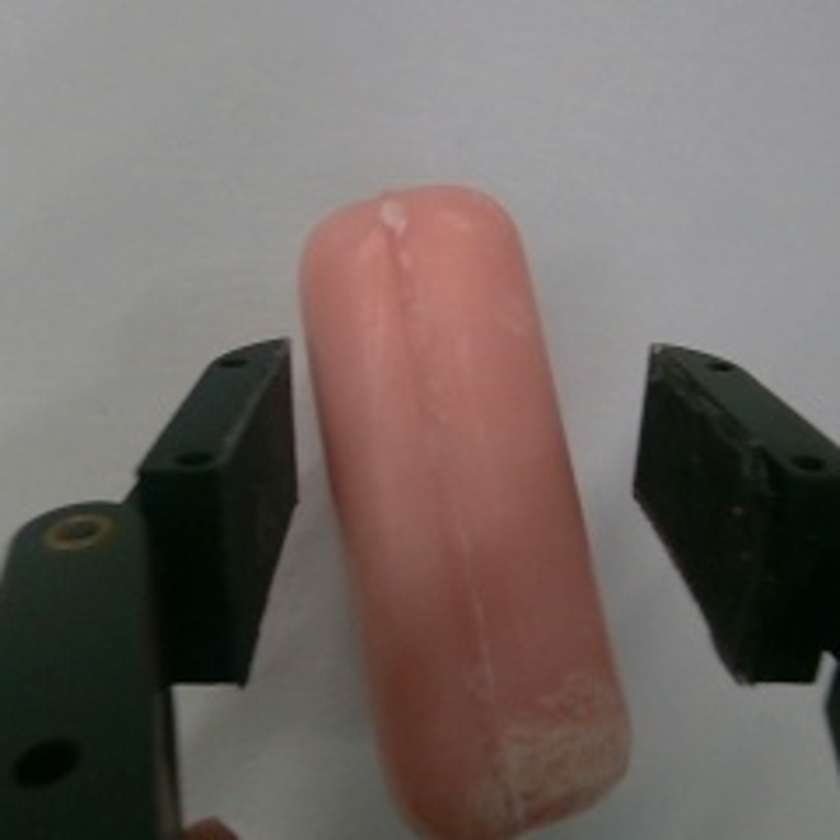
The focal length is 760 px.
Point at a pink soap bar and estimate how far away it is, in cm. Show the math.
Pixel: (498, 708)
Opposite edges: (345, 537), (574, 486)
Apparent span = sqrt((574 - 345)^2 + (537 - 486)^2) = 235 px
Real span: about 2.8 cm
Distance from the camera = focal length * real span / apparent span = 760 * 2.8 / 235 = 9.1 cm
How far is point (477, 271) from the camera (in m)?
0.09
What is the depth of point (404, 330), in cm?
9.1
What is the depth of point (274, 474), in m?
0.10
